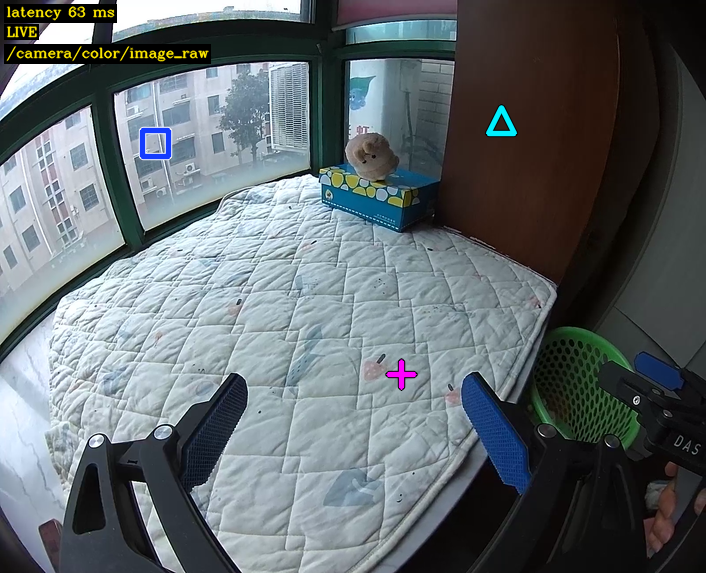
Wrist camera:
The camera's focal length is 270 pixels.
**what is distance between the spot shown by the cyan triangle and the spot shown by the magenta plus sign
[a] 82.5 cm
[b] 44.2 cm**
[b]

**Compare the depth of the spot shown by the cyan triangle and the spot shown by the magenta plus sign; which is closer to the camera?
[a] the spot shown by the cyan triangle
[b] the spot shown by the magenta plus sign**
[b]

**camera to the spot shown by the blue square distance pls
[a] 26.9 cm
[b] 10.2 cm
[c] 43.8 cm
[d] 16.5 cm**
[c]

